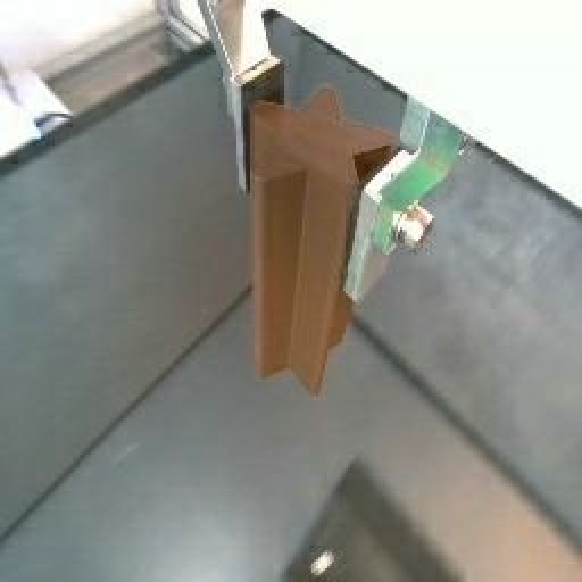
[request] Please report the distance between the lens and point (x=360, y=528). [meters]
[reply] 0.355 m
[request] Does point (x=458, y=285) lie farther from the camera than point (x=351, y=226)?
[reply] yes
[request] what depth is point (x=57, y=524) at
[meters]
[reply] 0.348 m
